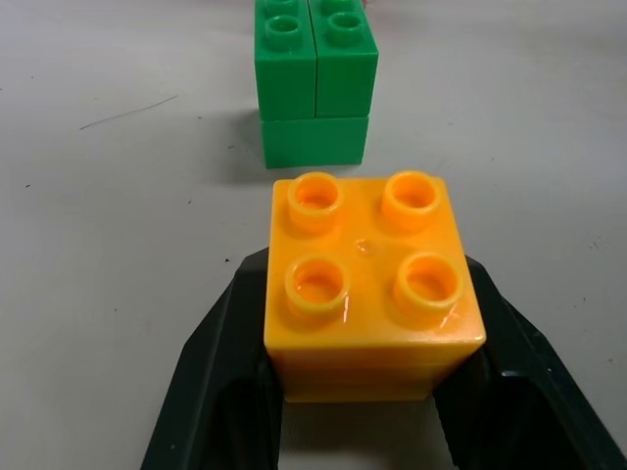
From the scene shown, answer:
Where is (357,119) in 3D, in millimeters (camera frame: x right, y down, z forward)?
(12, -33, 111)

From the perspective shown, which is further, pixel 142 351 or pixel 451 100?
pixel 451 100

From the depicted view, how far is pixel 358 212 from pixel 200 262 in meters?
0.050

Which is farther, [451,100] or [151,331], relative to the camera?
[451,100]

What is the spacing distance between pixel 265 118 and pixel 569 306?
0.093 m

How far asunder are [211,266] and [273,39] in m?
0.060

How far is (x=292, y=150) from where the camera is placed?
118 millimetres

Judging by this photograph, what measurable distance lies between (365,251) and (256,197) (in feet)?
0.190

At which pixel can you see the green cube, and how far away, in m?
(310, 84), 0.101 m

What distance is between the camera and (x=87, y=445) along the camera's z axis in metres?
0.077

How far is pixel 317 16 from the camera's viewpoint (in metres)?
0.106

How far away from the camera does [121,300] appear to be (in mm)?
96

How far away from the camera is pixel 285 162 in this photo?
0.122 m

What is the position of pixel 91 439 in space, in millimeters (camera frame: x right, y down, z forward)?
(-45, 41, 78)

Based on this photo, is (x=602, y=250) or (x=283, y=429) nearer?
(x=283, y=429)

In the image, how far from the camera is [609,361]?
3.41 inches

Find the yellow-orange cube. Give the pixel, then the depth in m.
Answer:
[371, 283], 0.065 m

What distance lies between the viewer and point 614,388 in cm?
8.3

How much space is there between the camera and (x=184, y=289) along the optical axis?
97 millimetres
